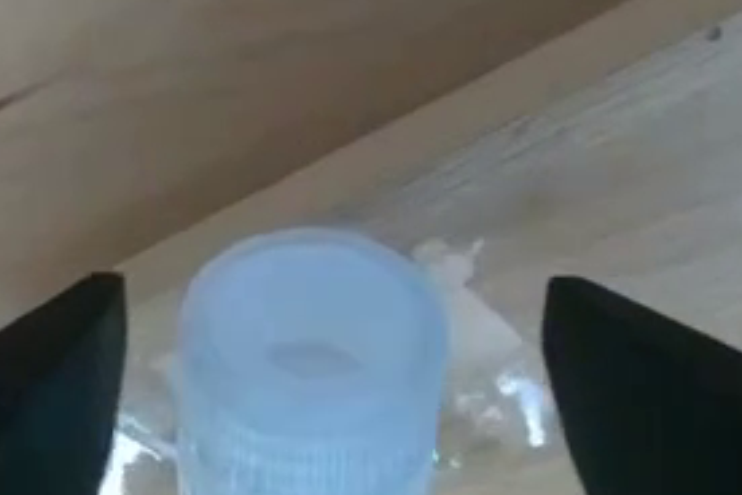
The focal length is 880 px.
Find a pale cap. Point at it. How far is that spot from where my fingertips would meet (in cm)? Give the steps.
Where the fingertips would meet: pixel (345, 307), depth ≈ 10.9 cm
Pale cap: pixel (307, 415), depth ≈ 9.8 cm
Ahead = object depth - fingertip depth = 9.8 - 10.9 = -1.1 cm
Right of the fingertips ≈ -0.5 cm
Down from the fingertips ≈ 1.0 cm
Distance = sqrt(ahead^2 + right^2 + down^2) = sqrt((-1.1)^2 + (-0.5)^2 + 1.0^2) = 1.6 cm
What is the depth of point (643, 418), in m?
0.084
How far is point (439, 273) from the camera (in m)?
0.119
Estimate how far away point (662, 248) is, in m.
0.114
